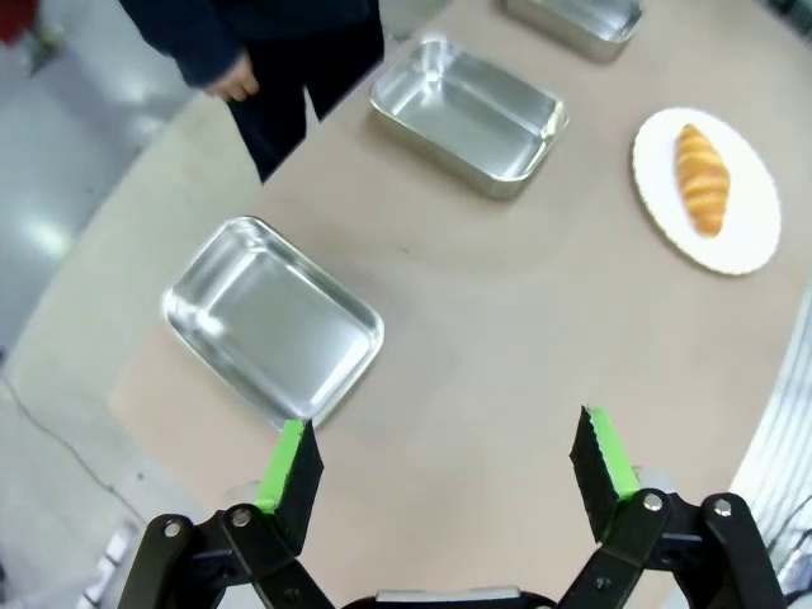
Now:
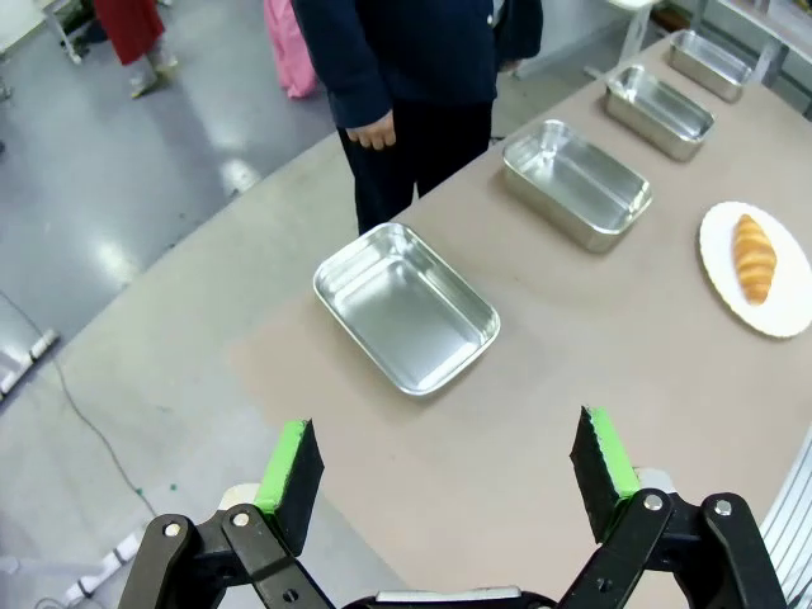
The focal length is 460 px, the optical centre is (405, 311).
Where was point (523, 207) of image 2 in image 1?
[407, 153]
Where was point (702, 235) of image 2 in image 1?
[636, 157]
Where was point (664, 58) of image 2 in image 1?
out of view
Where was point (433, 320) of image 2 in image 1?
[314, 319]
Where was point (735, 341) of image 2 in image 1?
[685, 286]
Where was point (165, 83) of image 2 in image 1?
[55, 53]
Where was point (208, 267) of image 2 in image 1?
[124, 239]
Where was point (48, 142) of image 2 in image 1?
out of view
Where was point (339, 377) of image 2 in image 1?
[221, 407]
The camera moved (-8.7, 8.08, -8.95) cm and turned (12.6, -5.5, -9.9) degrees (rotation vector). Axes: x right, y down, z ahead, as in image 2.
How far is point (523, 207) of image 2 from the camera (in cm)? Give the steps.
Match in image 1: (407, 153)
Lens distortion: small
With the camera's turn undone = (407, 153) rotated by (-12.6, 5.5, 9.9) degrees = (468, 265)
Shift in y = 265 - 207 = 58 px
Pixels from centre = 265 - 311 = -46 px
Depth = (focal length × move down - pixels from centre × move ahead) / shift = (460 × 8.08 - (-46) × (-8.95)) / 58 = (3716.8 - 411.7) / 58 = 3305.1 / 58 = 57.0 cm
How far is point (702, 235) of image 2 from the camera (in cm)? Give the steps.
Match in image 1: (636, 157)
Lens distortion: too large to triangulate
Depth by eye ≈ 53.6 cm
